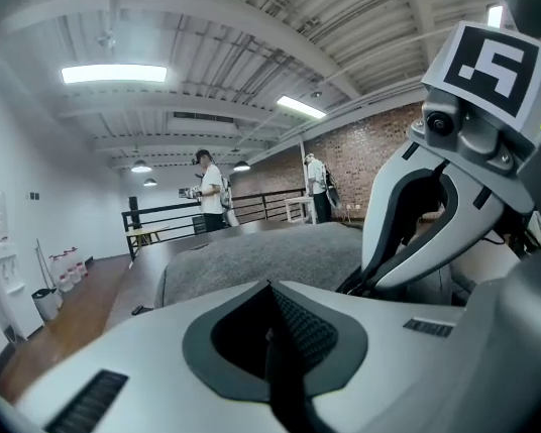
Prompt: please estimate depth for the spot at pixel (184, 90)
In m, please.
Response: The camera is 2.05 m from the spot at pixel (184, 90).

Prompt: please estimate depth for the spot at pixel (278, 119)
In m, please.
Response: The camera is 3.55 m from the spot at pixel (278, 119).

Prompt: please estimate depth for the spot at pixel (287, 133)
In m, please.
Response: The camera is 4.19 m from the spot at pixel (287, 133).

